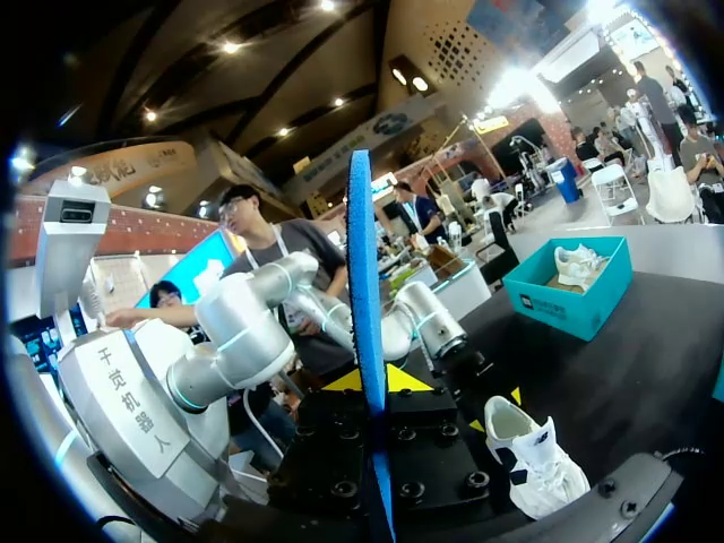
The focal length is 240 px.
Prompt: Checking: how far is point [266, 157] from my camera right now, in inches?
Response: 221.7

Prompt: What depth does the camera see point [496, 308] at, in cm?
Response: 86.8

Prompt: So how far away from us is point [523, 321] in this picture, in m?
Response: 0.675

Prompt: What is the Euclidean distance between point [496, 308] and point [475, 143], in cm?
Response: 629.8

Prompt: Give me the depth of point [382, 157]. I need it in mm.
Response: 6506

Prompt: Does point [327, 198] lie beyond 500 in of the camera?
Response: No.

